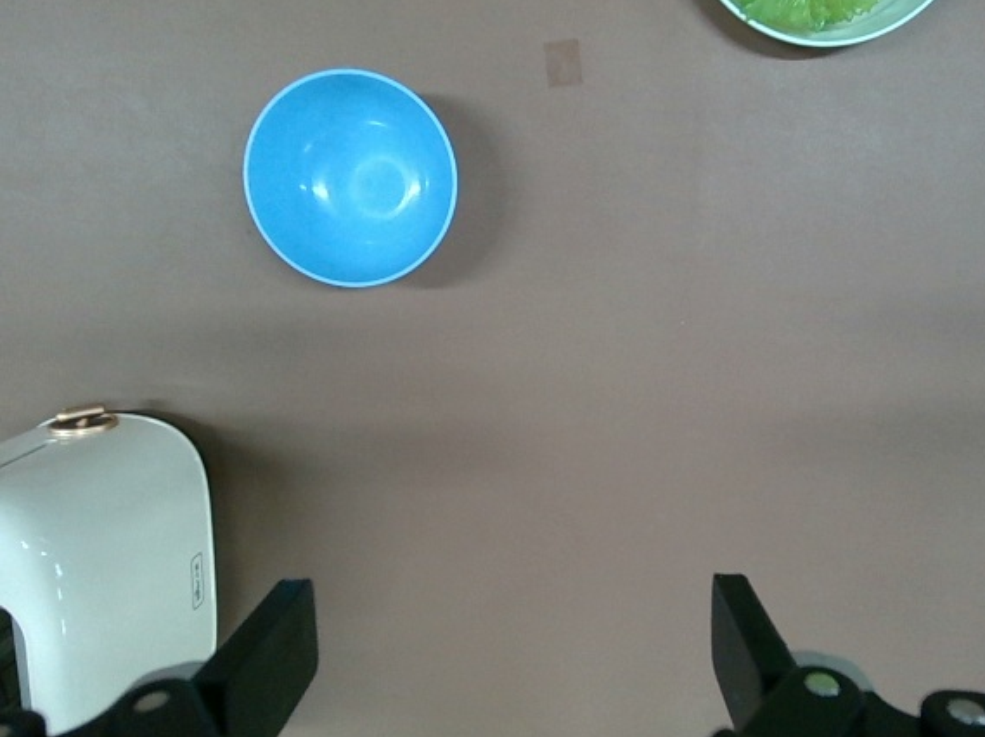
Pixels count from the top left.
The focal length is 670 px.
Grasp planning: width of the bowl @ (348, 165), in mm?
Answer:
Roughly 134 millimeters.
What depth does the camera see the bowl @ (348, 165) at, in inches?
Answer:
Somewhere near 18.3 inches.
